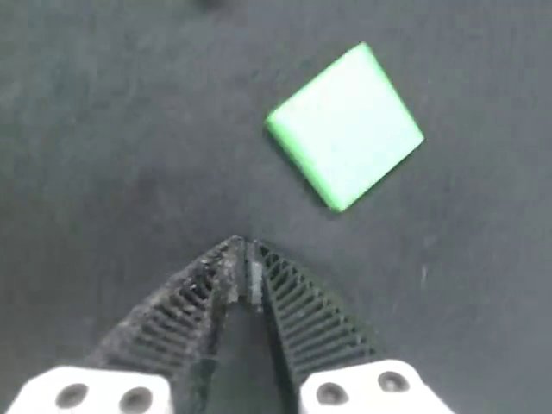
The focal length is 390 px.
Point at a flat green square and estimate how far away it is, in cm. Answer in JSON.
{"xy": [346, 125], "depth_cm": 12.4}
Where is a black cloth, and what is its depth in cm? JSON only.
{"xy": [103, 112], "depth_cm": 11.1}
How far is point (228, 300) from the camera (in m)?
0.113
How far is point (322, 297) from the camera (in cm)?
10.0
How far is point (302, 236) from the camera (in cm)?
13.0
